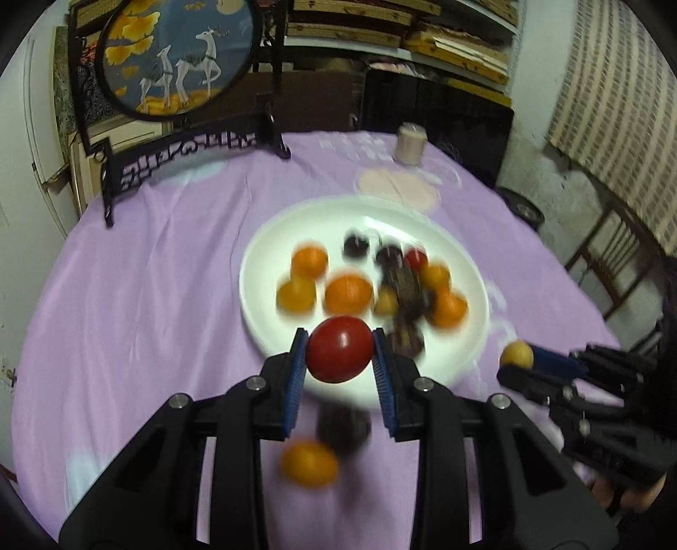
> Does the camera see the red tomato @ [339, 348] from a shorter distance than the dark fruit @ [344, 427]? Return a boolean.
true
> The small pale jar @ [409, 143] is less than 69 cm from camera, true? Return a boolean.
true
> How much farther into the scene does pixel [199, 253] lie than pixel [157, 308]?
around 6.4 cm
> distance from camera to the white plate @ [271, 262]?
around 26.4 cm
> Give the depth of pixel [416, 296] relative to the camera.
around 22.1 cm
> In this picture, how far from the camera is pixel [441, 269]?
around 25.4 cm
